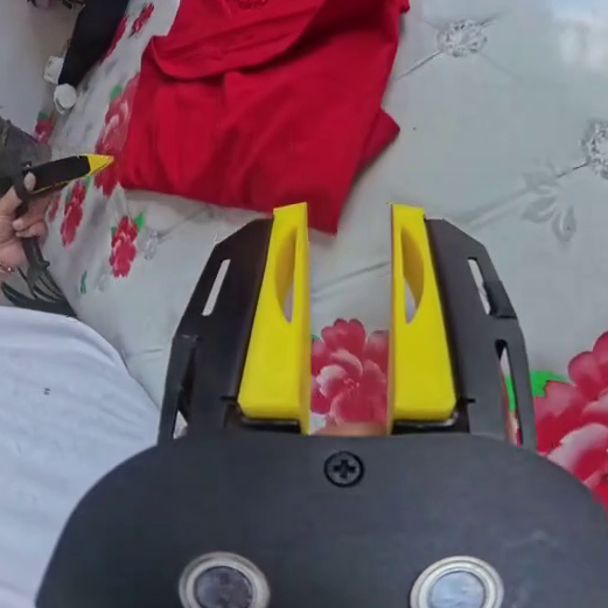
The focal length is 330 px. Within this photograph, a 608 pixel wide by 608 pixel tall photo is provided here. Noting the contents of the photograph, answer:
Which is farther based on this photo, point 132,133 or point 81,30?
point 81,30

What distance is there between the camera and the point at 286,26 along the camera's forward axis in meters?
0.230

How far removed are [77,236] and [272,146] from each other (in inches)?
18.36

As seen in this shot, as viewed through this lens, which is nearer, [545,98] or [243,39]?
[545,98]

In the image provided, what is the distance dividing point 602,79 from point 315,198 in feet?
0.683

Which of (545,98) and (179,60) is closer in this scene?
(545,98)

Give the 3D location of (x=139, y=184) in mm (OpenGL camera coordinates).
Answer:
(-208, 136, -358)

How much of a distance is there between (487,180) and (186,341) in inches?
6.88

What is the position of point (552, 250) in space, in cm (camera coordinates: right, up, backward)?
(13.3, 2.1, -14.3)

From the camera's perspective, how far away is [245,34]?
262 mm

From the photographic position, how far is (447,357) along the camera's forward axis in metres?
0.070

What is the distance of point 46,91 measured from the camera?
800 millimetres

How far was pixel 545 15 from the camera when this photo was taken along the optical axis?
0.116 meters

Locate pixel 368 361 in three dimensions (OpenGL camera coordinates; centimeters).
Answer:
(4.0, -3.8, -20.9)

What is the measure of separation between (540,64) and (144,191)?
0.428 metres

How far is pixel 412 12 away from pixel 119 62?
0.611 meters

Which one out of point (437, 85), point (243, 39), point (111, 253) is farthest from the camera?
point (111, 253)

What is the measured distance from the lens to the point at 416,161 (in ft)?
0.600

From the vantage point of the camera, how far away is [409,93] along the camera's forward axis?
0.589 ft

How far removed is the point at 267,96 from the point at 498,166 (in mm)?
198

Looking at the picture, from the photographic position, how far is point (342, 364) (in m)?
0.220

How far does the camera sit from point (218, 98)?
27.9 cm

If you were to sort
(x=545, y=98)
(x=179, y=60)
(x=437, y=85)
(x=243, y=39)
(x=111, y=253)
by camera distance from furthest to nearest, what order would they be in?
1. (x=111, y=253)
2. (x=179, y=60)
3. (x=243, y=39)
4. (x=437, y=85)
5. (x=545, y=98)
